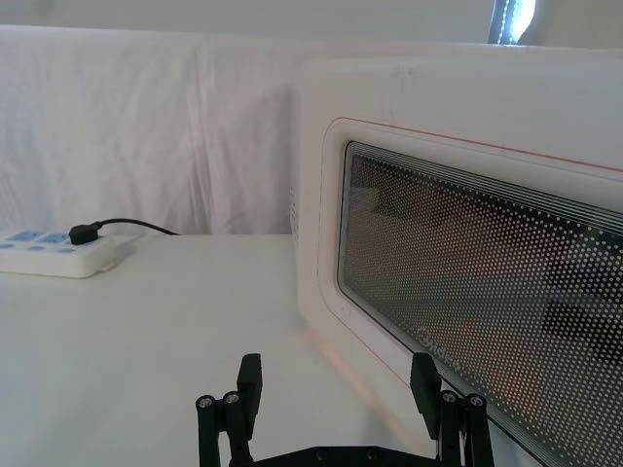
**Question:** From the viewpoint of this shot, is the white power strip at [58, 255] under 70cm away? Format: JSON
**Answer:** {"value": true}

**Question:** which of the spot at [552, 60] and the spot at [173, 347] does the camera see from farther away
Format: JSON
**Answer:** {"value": "spot at [173, 347]"}

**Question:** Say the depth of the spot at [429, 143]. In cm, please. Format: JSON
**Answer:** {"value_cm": 20.9}

